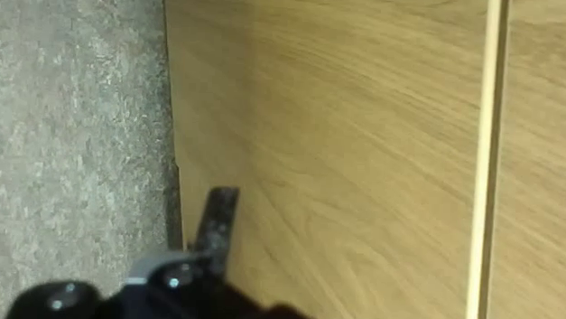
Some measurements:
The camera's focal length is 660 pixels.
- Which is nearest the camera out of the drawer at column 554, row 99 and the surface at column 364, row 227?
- the drawer at column 554, row 99
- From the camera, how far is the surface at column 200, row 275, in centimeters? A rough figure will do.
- 12 centimeters
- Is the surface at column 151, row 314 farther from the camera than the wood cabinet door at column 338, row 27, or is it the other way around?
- the wood cabinet door at column 338, row 27
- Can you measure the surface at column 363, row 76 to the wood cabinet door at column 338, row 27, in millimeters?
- 34 millimeters
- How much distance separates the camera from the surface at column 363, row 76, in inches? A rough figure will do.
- 12 inches
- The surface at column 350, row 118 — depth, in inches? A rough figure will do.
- 13 inches
